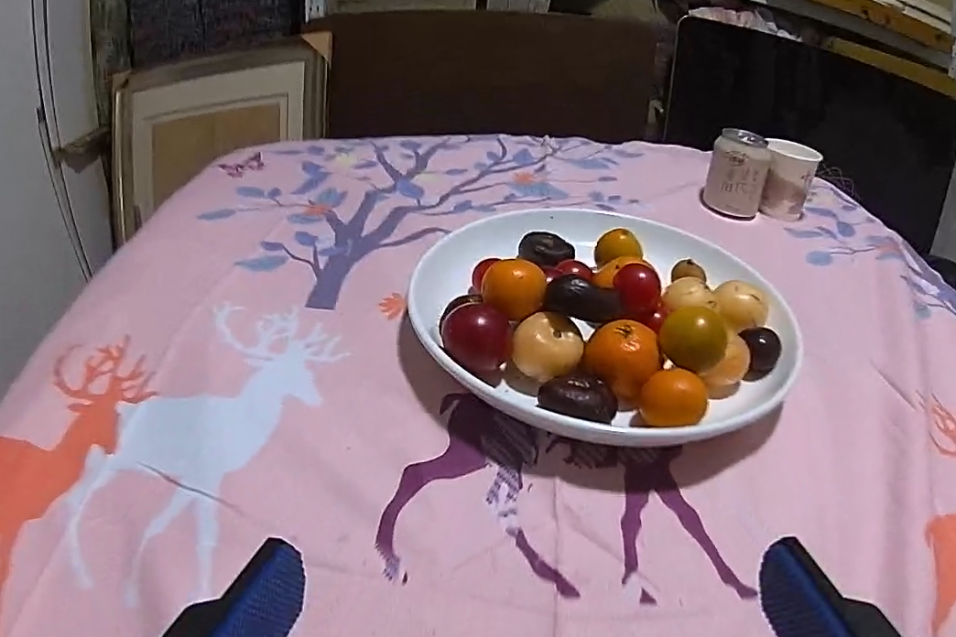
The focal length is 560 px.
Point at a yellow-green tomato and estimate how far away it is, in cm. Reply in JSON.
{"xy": [546, 341], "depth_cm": 30.7}
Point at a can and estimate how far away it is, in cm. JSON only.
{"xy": [739, 155], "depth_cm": 53.1}
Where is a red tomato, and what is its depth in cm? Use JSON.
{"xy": [637, 283], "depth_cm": 32.6}
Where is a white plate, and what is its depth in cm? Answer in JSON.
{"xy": [444, 275], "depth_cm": 37.7}
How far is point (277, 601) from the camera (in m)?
0.096
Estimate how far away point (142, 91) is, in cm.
108.6
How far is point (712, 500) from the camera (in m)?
0.279
